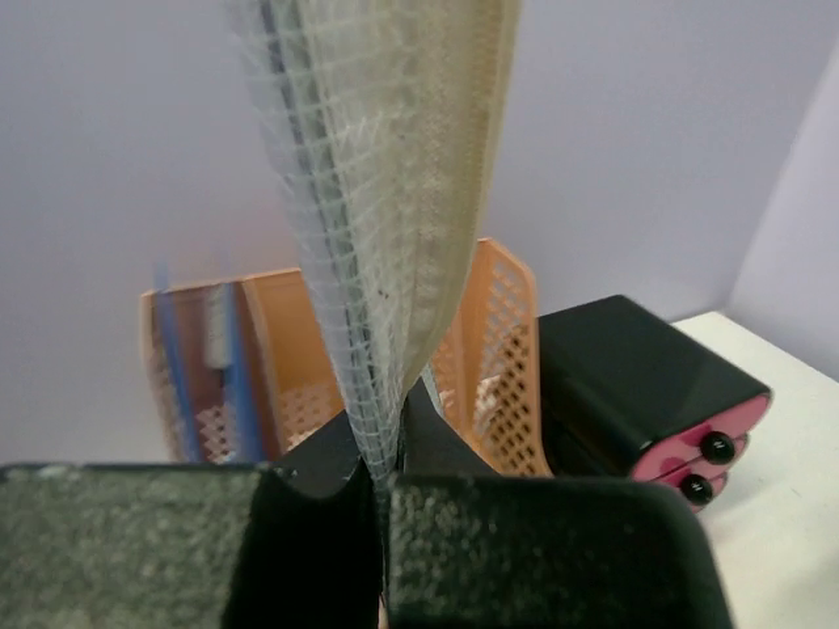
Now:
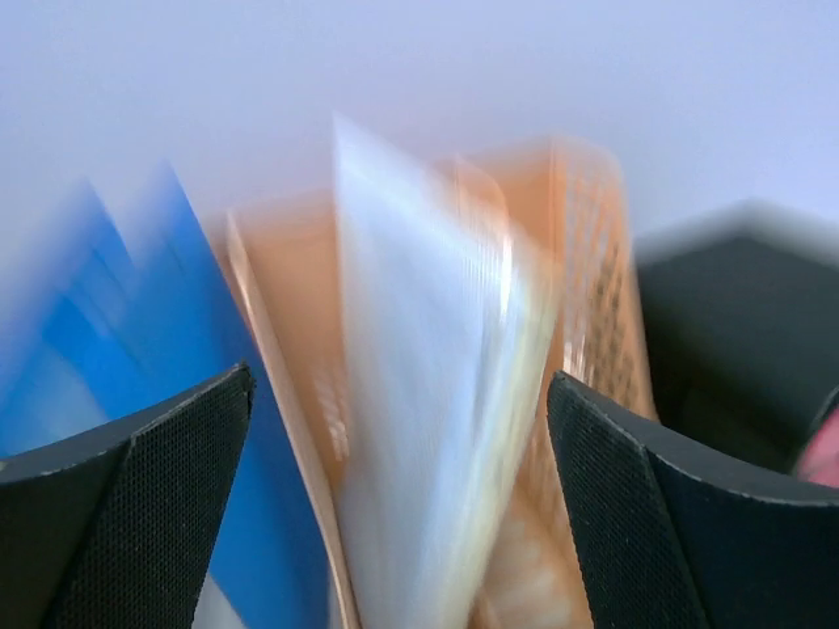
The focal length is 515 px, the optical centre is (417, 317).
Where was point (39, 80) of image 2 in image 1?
[77, 106]
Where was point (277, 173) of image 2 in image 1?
[269, 203]
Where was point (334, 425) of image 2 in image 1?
[294, 417]
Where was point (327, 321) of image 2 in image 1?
[303, 333]
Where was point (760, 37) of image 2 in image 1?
[651, 137]
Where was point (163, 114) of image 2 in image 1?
[180, 145]
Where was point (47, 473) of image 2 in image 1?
on the gripper
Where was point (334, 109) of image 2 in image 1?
hidden
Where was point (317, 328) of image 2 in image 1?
[295, 337]
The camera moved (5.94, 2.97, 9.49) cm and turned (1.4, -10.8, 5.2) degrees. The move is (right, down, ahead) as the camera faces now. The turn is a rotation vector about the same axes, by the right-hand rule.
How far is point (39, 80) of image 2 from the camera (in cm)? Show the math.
Same point in image 1: (77, 106)
Lens distortion: small
With the camera's turn undone = (77, 106) rotated by (-1.4, 10.8, -5.2) degrees = (190, 164)
Disparity in x = 190 − 39 = 151 px
Pixels from centre = 190 − 417 = -227 px
Depth = (focal length × move right − pixels from centre × move ahead) ÷ disparity = (515 × 5.94 − (-227) × 9.49) ÷ 151 = (3059.1 − (-2154.23)) ÷ 151 = 5213.33 ÷ 151 = 34.5 cm
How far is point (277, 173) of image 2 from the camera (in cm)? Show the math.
Same point in image 1: (269, 203)
Lens distortion: small
With the camera's turn undone = (269, 203) rotated by (-1.4, 10.8, -5.2) degrees = (362, 229)
Disparity in x = 362 − 277 = 85 px
Pixels from centre = 362 − 417 = -55 px
Depth = (focal length × move right − pixels from centre × move ahead) ÷ disparity = (515 × 5.94 − (-55) × 9.49) ÷ 85 = (3059.1 − (-521.95)) ÷ 85 = 3581.05 ÷ 85 = 42.1 cm
